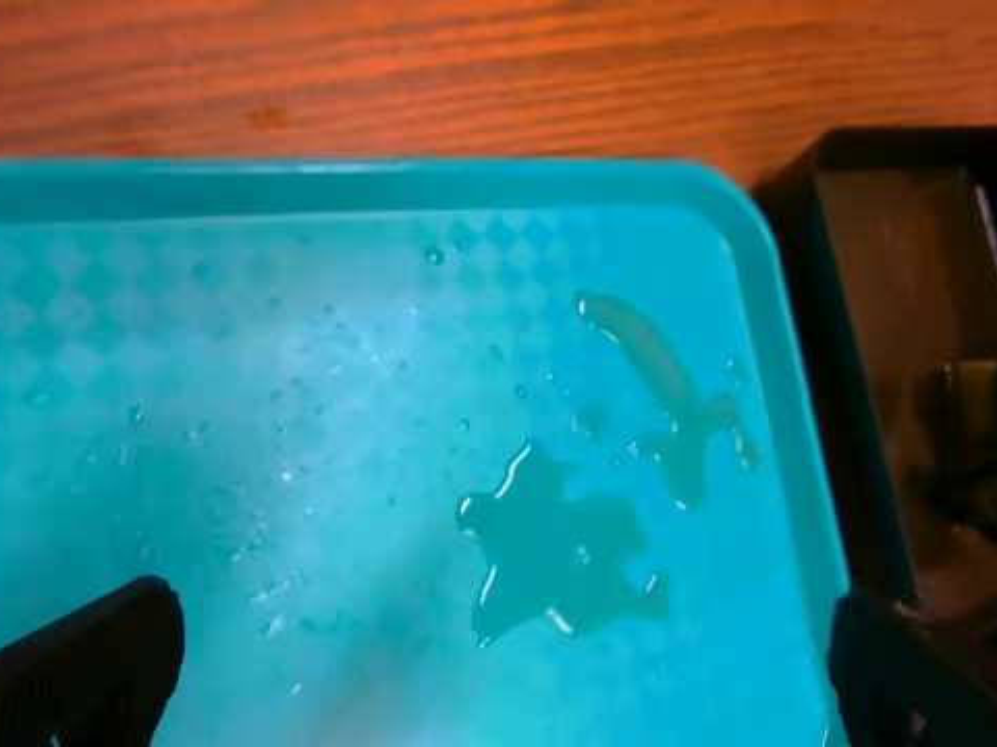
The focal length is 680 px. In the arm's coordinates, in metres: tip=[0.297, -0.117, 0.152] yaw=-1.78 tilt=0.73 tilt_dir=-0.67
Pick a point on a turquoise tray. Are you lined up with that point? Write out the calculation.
Turquoise tray: at (389, 397)
Where the gripper would land if lowered vertically: (334, 544)
Offset right in the picture: about 0.017 m
Offset up in the picture: about 0.054 m
Picture right, in the arm's axes = (cos(yaw), sin(yaw)) = (cos(-1.78), sin(-1.78)) = (-0.208, -0.978)
Picture up, in the arm's axes = (-sin(yaw), cos(yaw)) = (0.978, -0.208)
Move = offset right * picture right + offset up * picture up = 0.017 * (-0.208, -0.978) + 0.054 * (0.978, -0.208) = (0.049, -0.028) m
Target = tip + move = (0.297, -0.117) + (0.049, -0.028) = (0.346, -0.145) m
Distance to move = sqrt(0.049^2 + (-0.028)^2) = 0.056 m
Lined up (within 0.02 m)? 0.056 >= 0.02, so no
